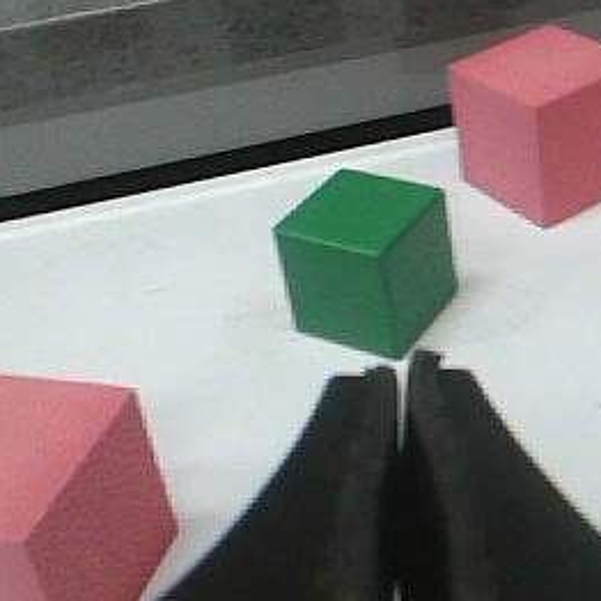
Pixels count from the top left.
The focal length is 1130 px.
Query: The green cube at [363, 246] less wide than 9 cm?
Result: yes
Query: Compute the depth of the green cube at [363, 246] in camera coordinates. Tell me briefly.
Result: Roughly 39.8 cm from the viewpoint.
